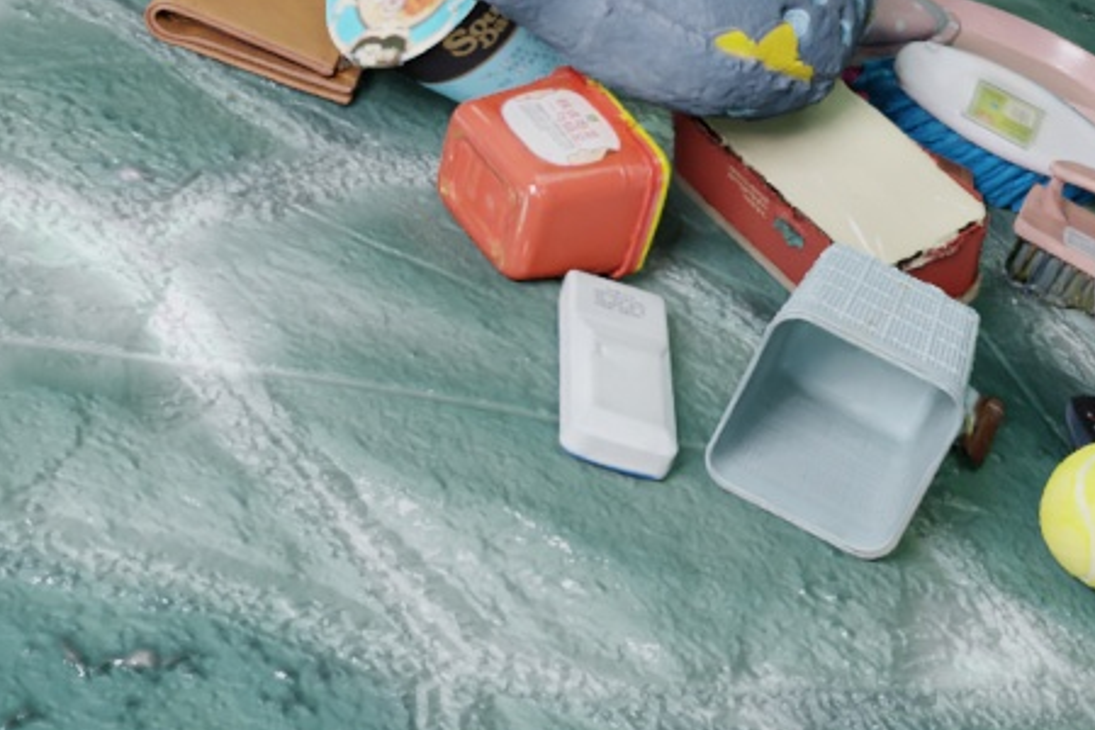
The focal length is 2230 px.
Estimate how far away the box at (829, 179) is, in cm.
113.1
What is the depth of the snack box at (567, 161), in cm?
103.7
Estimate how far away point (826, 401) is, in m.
0.933
